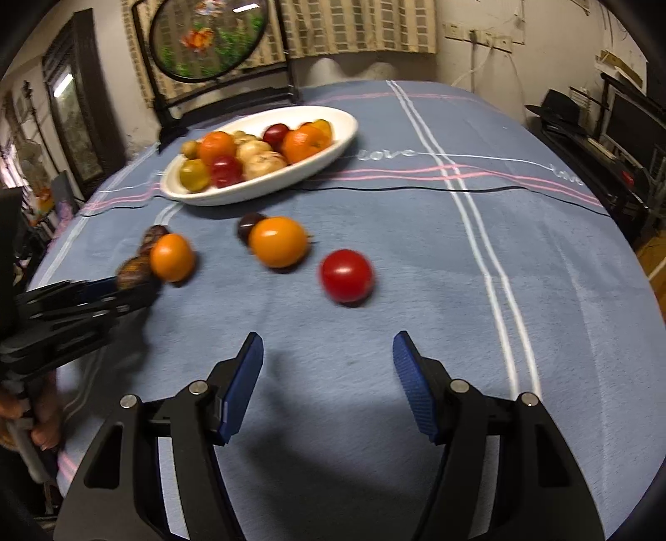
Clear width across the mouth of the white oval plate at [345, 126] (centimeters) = 24.1
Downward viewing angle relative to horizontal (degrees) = 51
